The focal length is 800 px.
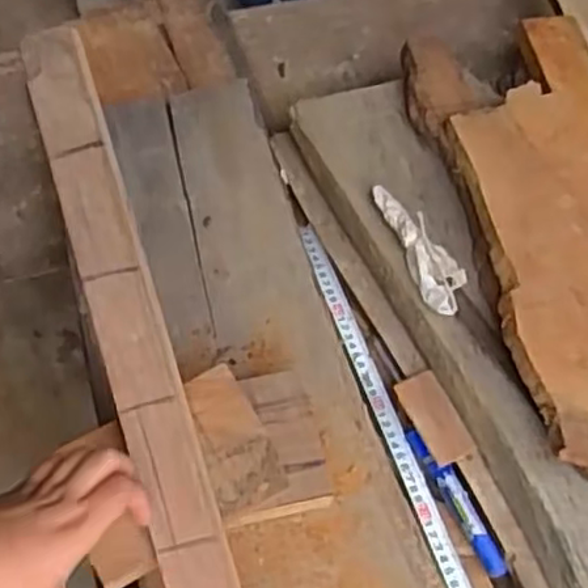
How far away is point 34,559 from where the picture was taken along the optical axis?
0.47 metres

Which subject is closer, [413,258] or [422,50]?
[413,258]

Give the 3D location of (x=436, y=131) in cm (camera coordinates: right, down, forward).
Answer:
(14.0, -16.3, 81.4)

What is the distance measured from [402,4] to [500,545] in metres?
0.65

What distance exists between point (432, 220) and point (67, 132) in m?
0.36

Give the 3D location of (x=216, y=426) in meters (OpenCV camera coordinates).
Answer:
(-0.059, 0.099, 0.606)

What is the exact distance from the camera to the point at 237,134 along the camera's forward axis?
832mm

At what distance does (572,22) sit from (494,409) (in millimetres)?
459

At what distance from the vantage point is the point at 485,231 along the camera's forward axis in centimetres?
75.7

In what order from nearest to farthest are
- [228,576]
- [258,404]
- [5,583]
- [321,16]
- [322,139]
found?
1. [5,583]
2. [228,576]
3. [258,404]
4. [322,139]
5. [321,16]

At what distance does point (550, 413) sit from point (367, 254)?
0.707ft

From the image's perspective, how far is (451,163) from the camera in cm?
80.2

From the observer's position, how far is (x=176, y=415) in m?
0.58

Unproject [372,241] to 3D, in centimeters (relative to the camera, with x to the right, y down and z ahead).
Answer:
(7.3, -5.1, 77.4)

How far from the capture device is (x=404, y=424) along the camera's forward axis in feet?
2.40

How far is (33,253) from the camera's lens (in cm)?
80.2

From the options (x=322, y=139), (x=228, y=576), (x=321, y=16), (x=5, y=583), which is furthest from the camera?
(x=321, y=16)

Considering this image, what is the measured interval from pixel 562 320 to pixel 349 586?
28.7 cm

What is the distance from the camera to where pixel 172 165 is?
2.688ft

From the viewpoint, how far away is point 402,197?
0.80 metres

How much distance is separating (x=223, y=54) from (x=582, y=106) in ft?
1.30

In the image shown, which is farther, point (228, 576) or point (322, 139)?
point (322, 139)
